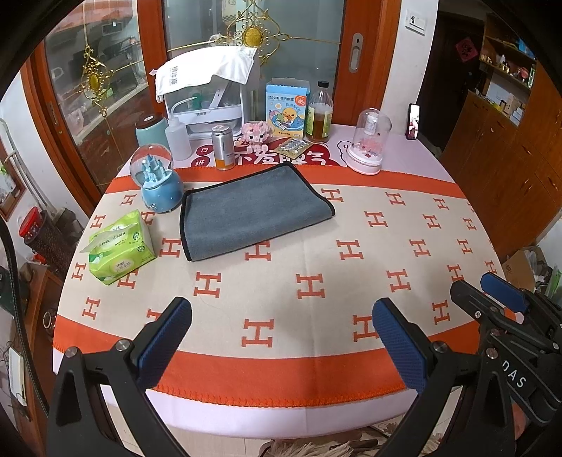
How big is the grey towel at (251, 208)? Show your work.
Real size ~ 29.4 cm
Edges: (179, 230), (314, 190)
Apparent size = sqrt((314 - 179)**2 + (230 - 190)**2) = 141 px
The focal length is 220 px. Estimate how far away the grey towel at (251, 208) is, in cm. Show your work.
Distance from the camera = focal length * real size / apparent size = 220 * 29.4 / 141 = 45.9 cm
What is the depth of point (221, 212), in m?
0.430
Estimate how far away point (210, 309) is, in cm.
32.4
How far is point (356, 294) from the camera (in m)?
0.345
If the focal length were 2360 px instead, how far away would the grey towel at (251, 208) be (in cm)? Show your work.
Distance from the camera = focal length * real size / apparent size = 2360 * 29.4 / 141 = 492.1 cm
